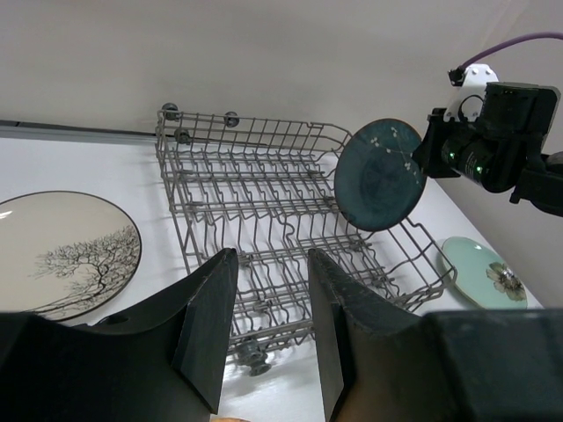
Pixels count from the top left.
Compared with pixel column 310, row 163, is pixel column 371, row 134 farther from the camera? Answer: no
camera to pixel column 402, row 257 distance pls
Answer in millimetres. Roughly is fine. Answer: around 696 millimeters
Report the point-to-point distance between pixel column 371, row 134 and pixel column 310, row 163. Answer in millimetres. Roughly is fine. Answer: around 213 millimeters
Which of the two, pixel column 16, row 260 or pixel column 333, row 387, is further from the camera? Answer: pixel column 16, row 260
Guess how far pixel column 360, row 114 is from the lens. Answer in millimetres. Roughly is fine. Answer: around 858 millimeters
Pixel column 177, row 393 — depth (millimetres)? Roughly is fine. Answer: around 69 millimeters
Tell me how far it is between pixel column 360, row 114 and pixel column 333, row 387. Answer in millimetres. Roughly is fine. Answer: around 852 millimeters
